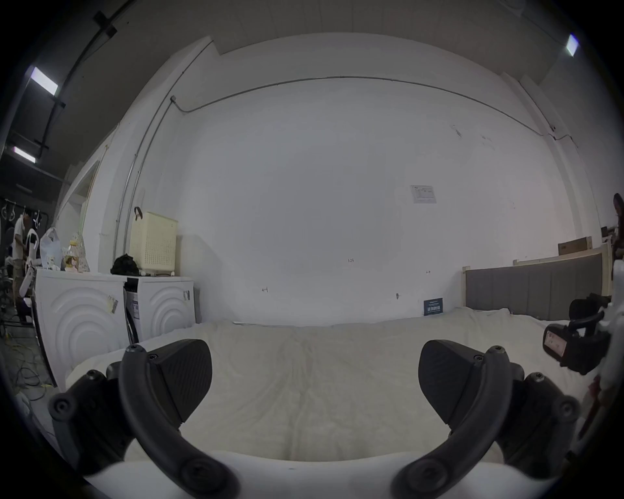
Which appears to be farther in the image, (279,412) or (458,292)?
(458,292)

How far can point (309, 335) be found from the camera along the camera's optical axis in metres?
0.994

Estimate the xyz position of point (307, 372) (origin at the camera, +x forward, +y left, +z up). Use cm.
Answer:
(55.7, 1.8, -42.9)

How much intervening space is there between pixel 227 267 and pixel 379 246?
1202mm

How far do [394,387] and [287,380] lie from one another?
0.335 meters

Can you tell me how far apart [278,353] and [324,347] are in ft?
0.714

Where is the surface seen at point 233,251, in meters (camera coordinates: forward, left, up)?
(1.423, 0.642, -0.012)

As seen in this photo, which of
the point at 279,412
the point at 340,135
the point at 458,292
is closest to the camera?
the point at 279,412

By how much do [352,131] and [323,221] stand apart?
94.7 cm

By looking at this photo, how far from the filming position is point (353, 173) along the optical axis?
4.621ft

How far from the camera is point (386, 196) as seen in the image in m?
1.355

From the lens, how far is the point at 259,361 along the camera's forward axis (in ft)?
2.088

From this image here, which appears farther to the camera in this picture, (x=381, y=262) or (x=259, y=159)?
(x=259, y=159)

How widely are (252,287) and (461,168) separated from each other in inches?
87.55

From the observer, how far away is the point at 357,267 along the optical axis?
4.277 feet

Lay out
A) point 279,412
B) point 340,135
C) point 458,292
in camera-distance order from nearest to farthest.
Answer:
1. point 279,412
2. point 458,292
3. point 340,135

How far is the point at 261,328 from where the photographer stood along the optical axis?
1.105m

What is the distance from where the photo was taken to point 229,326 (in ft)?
3.604

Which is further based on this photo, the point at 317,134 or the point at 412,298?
the point at 317,134

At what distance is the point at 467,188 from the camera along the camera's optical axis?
128.5 centimetres

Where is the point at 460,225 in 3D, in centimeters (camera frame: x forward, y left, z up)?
(125.3, -126.9, 20.8)

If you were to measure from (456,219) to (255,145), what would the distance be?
77.15 inches

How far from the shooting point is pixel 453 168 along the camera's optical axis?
1.325 meters
